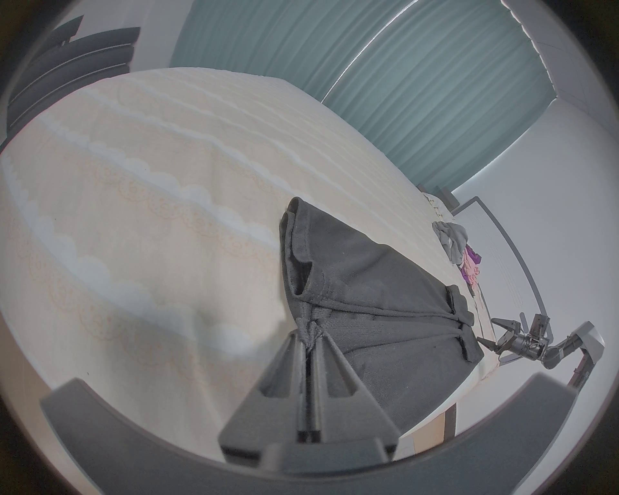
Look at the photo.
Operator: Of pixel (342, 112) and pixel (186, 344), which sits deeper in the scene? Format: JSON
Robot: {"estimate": "pixel (342, 112)"}
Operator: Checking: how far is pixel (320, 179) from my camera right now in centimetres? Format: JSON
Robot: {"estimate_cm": 23.4}
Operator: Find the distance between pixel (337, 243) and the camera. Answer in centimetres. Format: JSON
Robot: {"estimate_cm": 16.3}
